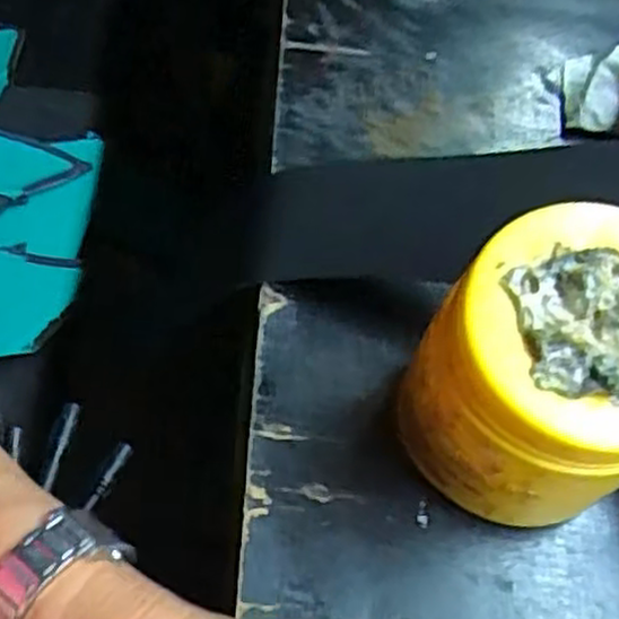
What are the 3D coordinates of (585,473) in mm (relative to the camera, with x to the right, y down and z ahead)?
(94, 58, 299)

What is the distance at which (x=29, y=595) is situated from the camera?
0.229 m

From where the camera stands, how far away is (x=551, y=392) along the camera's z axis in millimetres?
288

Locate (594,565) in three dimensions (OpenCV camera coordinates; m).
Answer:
(0.117, 0.107, 0.354)

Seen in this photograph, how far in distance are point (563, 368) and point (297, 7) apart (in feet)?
0.987

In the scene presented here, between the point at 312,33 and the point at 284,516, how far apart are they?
11.14 inches

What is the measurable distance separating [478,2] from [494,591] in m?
0.341

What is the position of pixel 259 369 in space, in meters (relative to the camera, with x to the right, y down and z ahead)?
(-0.023, 0.028, 0.377)

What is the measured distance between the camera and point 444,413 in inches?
12.41

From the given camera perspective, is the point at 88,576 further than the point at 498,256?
No

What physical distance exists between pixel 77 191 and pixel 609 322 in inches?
18.56

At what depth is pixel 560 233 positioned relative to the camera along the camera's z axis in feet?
1.021

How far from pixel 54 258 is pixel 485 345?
431mm

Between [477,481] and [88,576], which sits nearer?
[88,576]

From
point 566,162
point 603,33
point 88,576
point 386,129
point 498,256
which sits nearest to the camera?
point 88,576

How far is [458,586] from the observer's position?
0.340 metres

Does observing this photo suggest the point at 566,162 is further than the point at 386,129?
No

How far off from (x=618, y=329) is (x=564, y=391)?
0.028 metres

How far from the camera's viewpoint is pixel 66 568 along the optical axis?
234mm

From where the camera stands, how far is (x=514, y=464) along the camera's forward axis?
0.302 metres

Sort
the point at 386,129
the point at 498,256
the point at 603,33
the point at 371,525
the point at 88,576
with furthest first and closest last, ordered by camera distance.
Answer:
the point at 603,33
the point at 386,129
the point at 371,525
the point at 498,256
the point at 88,576

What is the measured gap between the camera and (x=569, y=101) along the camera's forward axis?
489 millimetres

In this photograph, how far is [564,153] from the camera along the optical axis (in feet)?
1.304
